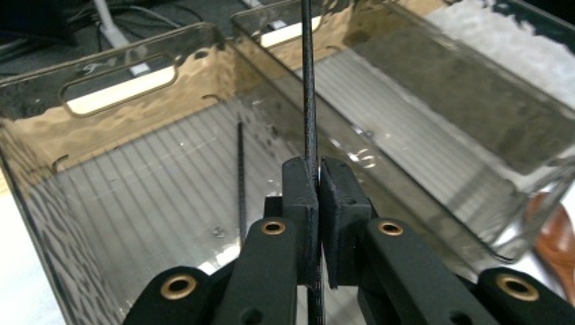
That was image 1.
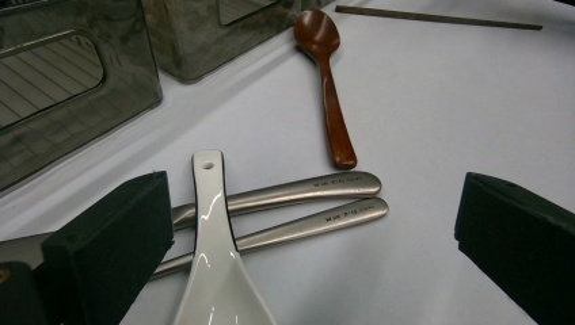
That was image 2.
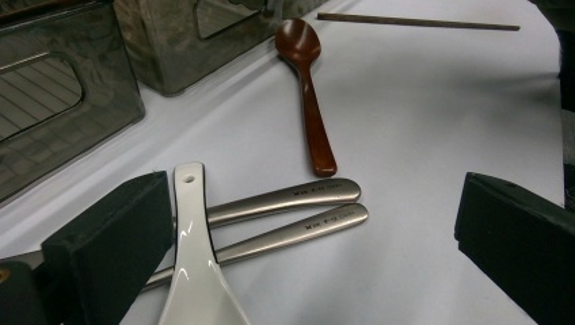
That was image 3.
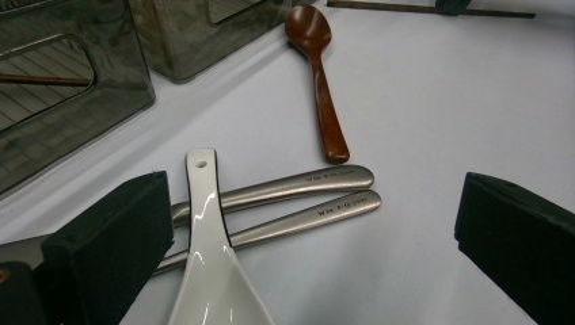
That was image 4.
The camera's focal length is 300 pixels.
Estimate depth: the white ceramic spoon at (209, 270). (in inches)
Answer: about 4.9 inches
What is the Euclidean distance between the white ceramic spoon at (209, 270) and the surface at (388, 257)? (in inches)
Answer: about 3.4 inches
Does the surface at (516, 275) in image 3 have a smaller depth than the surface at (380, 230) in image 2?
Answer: yes
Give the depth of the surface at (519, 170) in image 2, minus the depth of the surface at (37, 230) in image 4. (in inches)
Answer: 2.3 inches
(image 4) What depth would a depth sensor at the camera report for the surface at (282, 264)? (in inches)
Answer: about 5.5 inches
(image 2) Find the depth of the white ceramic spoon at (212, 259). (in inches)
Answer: about 4.9 inches
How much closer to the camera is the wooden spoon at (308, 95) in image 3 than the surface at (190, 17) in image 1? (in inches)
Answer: 49.2 inches
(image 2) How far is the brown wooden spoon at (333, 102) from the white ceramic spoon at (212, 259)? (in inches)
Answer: about 5.3 inches
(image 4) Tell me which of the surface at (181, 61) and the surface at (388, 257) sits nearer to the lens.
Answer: the surface at (388, 257)
